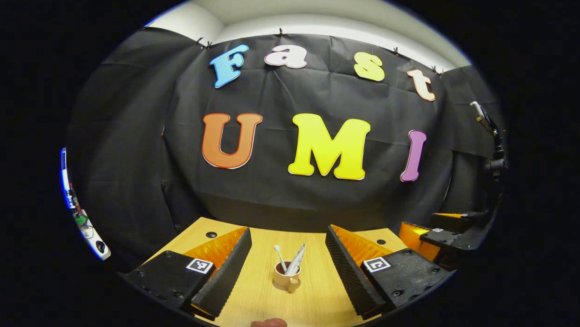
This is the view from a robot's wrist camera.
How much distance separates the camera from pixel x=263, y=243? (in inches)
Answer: Its depth is about 21.9 in.
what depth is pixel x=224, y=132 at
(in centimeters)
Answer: I'd estimate 62.7 cm.
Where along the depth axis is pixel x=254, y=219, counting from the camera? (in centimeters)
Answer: 67.1 cm.
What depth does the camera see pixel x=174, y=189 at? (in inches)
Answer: 24.0 in, roughly.
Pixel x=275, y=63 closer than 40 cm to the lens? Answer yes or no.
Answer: no
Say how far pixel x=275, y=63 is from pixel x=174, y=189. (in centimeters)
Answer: Just about 89.4 cm.
